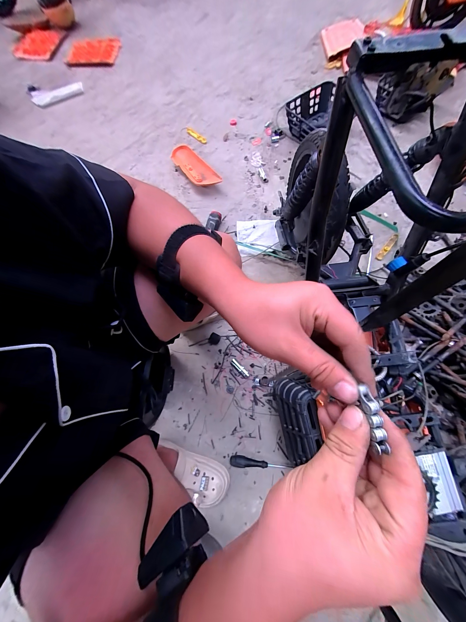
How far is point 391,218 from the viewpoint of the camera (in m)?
1.008

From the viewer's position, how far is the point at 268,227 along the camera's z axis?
952 mm

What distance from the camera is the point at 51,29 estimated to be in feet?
4.620

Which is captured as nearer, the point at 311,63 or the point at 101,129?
the point at 101,129

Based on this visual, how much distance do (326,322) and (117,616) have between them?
34.4cm

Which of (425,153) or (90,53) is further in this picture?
(90,53)

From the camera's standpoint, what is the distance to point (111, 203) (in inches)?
10.27

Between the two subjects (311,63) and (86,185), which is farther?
(311,63)

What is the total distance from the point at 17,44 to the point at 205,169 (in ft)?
5.802

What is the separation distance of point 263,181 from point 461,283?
0.920m

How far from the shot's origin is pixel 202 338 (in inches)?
32.12

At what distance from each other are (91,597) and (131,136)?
5.382 feet

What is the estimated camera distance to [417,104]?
313mm

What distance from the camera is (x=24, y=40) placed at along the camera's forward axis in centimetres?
141.8

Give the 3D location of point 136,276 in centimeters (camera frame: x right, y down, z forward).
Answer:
(-14.9, -5.3, 33.2)

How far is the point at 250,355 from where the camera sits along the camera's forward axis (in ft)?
2.594

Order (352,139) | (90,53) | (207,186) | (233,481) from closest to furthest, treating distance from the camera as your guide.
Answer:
(233,481), (207,186), (352,139), (90,53)

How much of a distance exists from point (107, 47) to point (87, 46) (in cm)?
19.3

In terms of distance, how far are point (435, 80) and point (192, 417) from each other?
919mm

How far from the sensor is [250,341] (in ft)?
0.615

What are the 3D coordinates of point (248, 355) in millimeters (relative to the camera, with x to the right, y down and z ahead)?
(58, 165, 789)

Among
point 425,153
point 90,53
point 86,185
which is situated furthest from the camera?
point 90,53

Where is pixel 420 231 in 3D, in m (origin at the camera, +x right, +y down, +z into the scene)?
(0.376, -0.160, 0.430)
